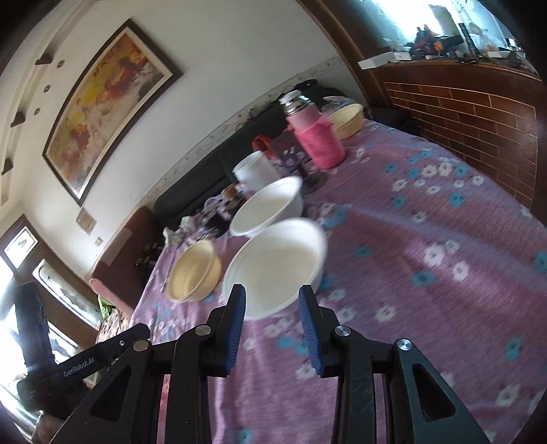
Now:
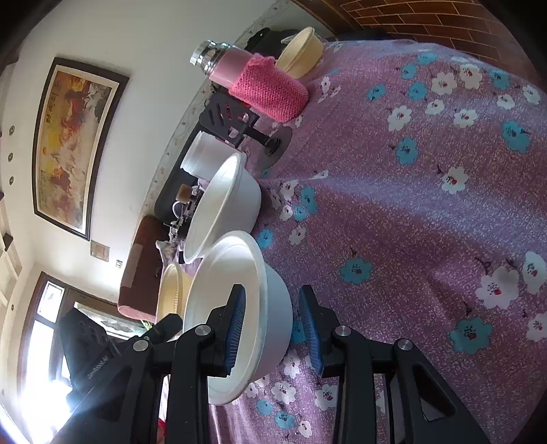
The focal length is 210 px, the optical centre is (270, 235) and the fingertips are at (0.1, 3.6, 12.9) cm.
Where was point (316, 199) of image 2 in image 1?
[345, 215]
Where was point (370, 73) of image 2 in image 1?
[390, 155]
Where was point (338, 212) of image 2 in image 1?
[356, 223]
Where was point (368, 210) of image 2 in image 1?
[374, 224]
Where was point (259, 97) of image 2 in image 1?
[315, 145]
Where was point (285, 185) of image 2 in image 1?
[324, 205]
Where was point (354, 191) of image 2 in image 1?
[368, 214]
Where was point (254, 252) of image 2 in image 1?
[317, 233]
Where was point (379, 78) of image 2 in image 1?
[395, 160]
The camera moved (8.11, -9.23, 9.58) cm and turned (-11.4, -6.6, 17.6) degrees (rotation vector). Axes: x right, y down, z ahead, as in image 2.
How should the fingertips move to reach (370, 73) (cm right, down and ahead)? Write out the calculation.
Match in image 1: (390, 155)
Lens distortion: large, but it mostly cancels out here
Corrected for the turn = (390, 155) rotated by (11.4, 6.6, -17.6) degrees = (398, 49)
Parallax in x = 398 - 370 = 28 px
Pixels from centre = 398 - 270 = 128 px
Depth = (focal length * move right - pixels from centre * move ahead) / parallax = (210 * 8.11 - 128 * 9.58) / 28 = (1703.1 - 1226.24) / 28 = 476.86 / 28 = 17.0 cm
Right of the camera: about 11.8 cm
Down from the camera: about -19.1 cm
Offset = (right, down, depth) - fingertips = (11.8, -19.1, 17.0) - (0.1, 3.6, 12.9) = (11.7, -22.7, 4.1) cm
Would closing now pinch that exact spot? no
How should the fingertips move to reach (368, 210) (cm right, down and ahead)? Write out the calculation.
Match in image 1: (374, 224)
Lens distortion: too large to triangulate
Depth: about 13.4 cm
Right of the camera: about 6.8 cm
Down from the camera: about -1.8 cm
Offset = (right, down, depth) - fingertips = (6.8, -1.8, 13.4) - (0.1, 3.6, 12.9) = (6.7, -5.4, 0.5) cm
Would closing now pinch that exact spot? no
